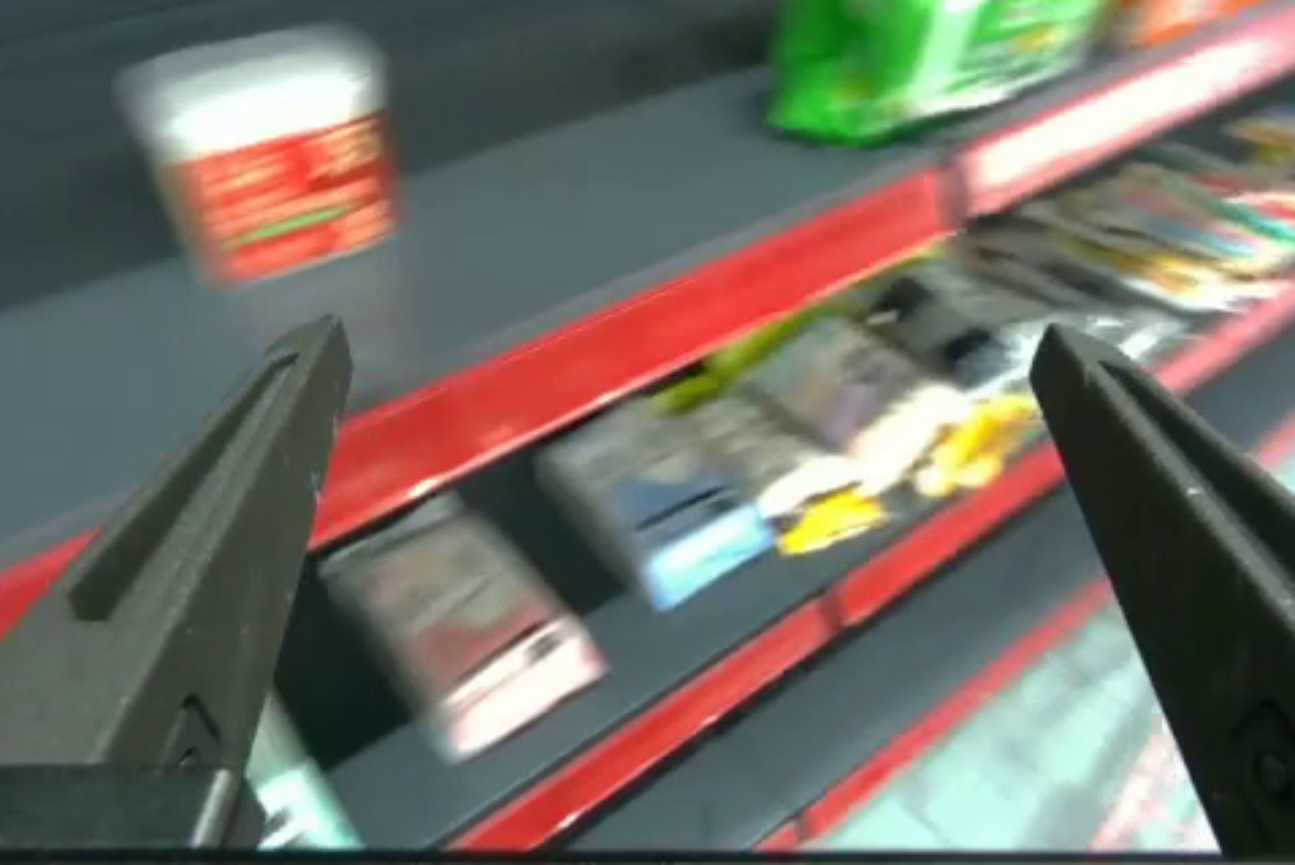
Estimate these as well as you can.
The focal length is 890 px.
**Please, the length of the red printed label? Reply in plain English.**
The estimated length of the red printed label is 3.4 in.

